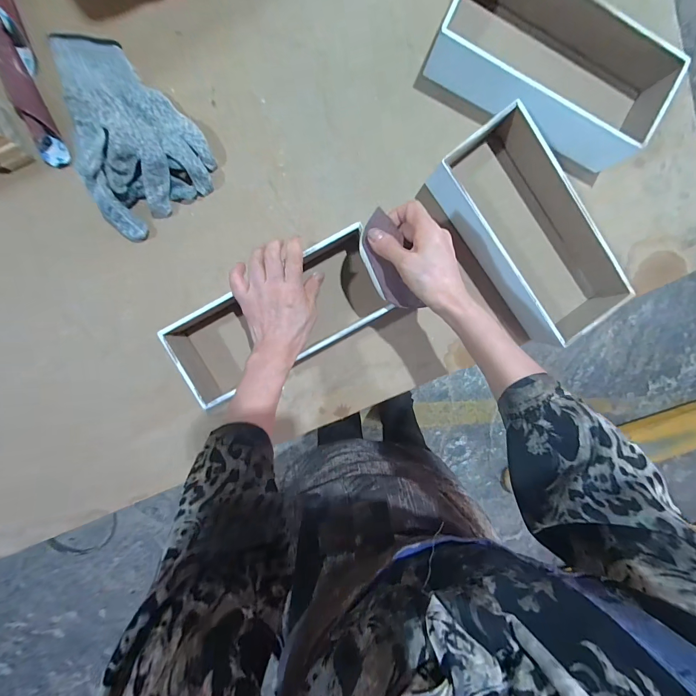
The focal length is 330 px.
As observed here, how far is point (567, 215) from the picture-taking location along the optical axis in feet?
1.380

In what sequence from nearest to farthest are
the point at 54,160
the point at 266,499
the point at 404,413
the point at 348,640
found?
the point at 348,640 → the point at 266,499 → the point at 54,160 → the point at 404,413

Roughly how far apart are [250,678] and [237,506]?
0.334 feet

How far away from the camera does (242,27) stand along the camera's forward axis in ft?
1.292

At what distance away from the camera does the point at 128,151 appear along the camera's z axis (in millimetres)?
357

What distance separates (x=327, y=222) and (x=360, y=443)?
1.456 feet

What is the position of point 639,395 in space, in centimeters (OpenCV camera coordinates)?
(112.5, 18.5, 128.6)

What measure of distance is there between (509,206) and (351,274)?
0.720 feet

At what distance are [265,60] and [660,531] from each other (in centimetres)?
57.8

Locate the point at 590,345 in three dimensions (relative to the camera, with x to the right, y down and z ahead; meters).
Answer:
(0.901, -0.010, 1.239)

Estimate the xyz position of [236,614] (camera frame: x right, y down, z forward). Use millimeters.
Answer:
(-67, 161, 201)

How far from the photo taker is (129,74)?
38.2 cm

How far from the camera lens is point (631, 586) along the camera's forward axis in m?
0.204

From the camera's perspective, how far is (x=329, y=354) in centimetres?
44.9

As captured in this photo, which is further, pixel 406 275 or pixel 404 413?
pixel 404 413

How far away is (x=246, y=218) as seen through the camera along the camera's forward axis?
0.424 metres

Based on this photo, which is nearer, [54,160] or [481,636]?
[481,636]

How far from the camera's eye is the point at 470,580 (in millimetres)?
191

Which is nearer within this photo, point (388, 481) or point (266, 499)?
point (266, 499)

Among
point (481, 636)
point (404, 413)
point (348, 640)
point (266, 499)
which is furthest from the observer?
point (404, 413)

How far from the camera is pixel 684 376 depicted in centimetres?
127.2

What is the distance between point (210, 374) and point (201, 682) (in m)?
0.314

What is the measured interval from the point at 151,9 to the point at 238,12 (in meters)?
0.104
